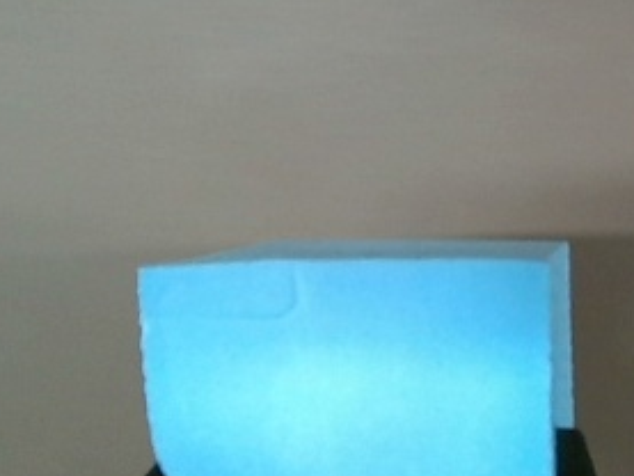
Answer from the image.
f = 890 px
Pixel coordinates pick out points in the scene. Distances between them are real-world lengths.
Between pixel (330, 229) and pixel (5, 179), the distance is 4.2 in.
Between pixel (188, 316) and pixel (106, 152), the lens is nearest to pixel (188, 316).
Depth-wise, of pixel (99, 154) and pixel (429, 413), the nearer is pixel (429, 413).
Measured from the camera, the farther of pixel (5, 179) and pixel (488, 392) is pixel (5, 179).
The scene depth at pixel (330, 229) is 10.4 in.
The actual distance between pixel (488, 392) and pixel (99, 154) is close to 7.4 in.
